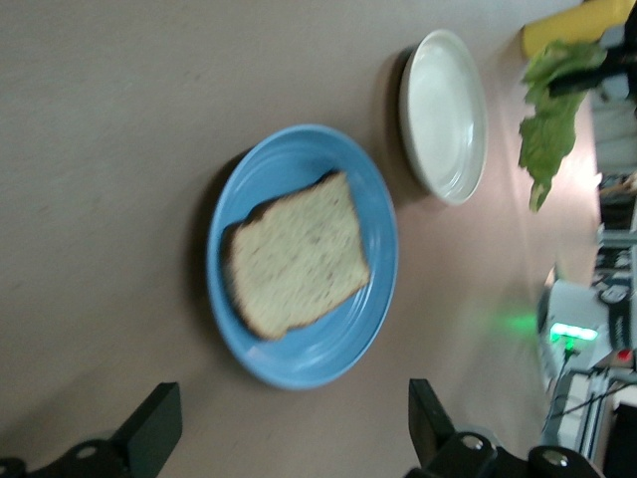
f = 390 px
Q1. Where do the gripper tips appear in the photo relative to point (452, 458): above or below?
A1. above

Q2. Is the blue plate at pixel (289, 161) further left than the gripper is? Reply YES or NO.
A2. YES

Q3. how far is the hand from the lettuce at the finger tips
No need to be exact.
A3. 36 centimetres

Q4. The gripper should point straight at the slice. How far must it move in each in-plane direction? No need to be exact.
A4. 1 centimetre to the left / 4 centimetres up

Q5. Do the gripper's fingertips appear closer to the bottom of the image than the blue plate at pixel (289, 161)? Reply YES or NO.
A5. YES

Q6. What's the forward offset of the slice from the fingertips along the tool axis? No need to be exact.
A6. 13 centimetres

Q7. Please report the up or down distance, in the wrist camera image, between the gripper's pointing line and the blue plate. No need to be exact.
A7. 11 centimetres up

